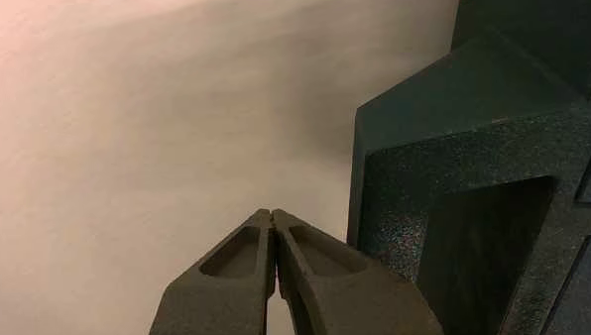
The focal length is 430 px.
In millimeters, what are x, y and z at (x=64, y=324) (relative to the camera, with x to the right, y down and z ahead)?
(-154, 106, 275)

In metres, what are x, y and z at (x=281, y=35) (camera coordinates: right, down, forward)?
(-0.006, -0.050, 0.162)

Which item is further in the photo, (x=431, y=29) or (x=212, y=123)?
(x=212, y=123)

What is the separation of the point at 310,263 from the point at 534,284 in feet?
0.172

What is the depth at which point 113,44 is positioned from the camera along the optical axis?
16.3 cm

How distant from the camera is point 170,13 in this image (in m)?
0.156

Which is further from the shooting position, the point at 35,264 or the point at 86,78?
the point at 35,264

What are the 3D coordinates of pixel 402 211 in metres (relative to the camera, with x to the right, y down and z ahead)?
(0.023, 0.009, 0.097)

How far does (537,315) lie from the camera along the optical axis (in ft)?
0.373

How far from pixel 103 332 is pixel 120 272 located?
2.59 inches

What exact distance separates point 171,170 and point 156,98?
0.126 feet

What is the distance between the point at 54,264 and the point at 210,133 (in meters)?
0.138

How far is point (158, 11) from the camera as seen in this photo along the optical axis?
0.512ft

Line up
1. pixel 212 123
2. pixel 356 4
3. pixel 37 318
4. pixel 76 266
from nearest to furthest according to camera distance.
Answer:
pixel 356 4
pixel 212 123
pixel 76 266
pixel 37 318

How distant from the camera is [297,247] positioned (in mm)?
110

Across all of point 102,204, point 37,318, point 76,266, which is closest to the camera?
point 102,204

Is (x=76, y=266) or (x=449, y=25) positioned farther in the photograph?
(x=76, y=266)

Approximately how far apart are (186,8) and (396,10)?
7.6cm

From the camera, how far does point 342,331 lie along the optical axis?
7.7 centimetres

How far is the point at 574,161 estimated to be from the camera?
8.9cm

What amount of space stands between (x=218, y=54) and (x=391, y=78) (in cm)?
6.8

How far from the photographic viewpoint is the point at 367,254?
10.4 cm

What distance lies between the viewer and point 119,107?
0.180 m
